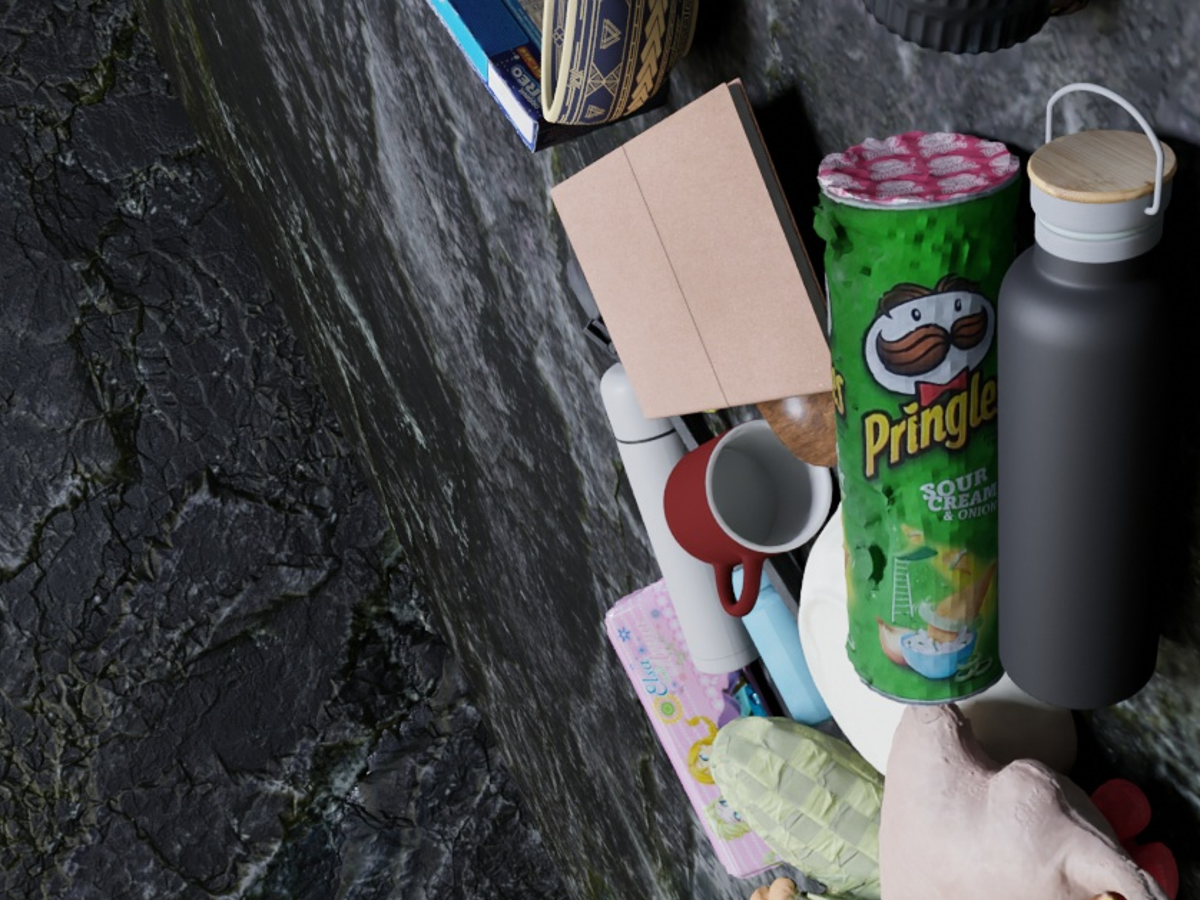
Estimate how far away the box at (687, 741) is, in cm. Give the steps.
Edges: (640, 589), (775, 866)
Actual size across the line of sight ≈ 23.7 cm
Size in pixels = √((775 − 640)² + (866 − 589)²) = 308 px
Focal length ≈ 1310 px
Distance = focal length × actual size ÷ size in pixels = 1310 × 23.7 ÷ 308 = 100.8 cm
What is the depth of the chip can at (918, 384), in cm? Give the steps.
Edges: (921, 132), (900, 702)
Actual size across the line of sight ≈ 22.4 cm
Size in pixels = √((921 − 900)² + (702 − 132)²) = 570 px
Distance = focal length × actual size ÷ size in pixels = 1310 × 22.4 ÷ 570 = 51.5 cm
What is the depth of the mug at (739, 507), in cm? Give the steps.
Edges: (829, 469), (717, 597)
Actual size across the line of sight ≈ 9.5 cm
Size in pixels = √((829 − 717)² + (597 − 469)²) = 170 px
Distance = focal length × actual size ÷ size in pixels = 1310 × 9.5 ÷ 170 = 73.2 cm
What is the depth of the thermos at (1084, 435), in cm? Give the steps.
Edges: (1088, 84), (1076, 708)
Actual size across the line of sight ≈ 21.3 cm
Size in pixels = √((1088 − 1076)² + (708 − 84)²) = 624 px
Distance = focal length × actual size ÷ size in pixels = 1310 × 21.3 ÷ 624 = 44.7 cm
